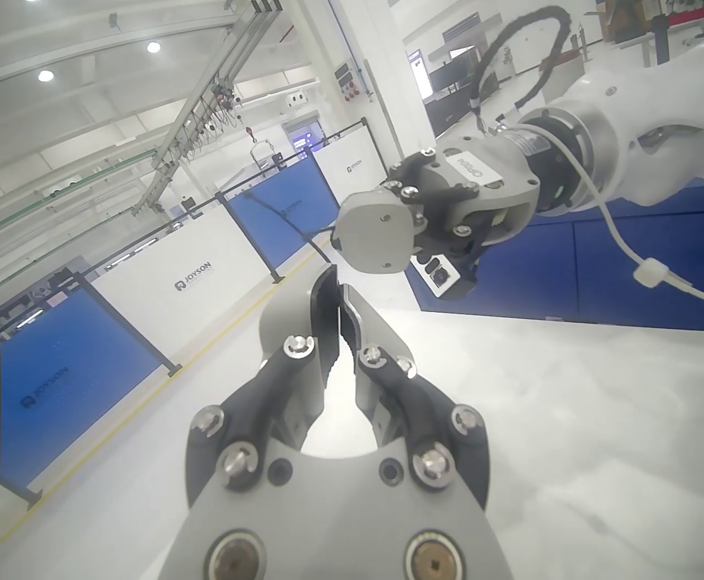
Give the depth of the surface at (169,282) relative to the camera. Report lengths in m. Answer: 2.538m
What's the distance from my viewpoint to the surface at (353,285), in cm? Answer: 224.6cm
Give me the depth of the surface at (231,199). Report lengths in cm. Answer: 290.1cm
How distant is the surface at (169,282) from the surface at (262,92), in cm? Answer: 438.8cm
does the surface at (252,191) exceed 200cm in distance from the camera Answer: yes
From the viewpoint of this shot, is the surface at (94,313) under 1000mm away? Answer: no
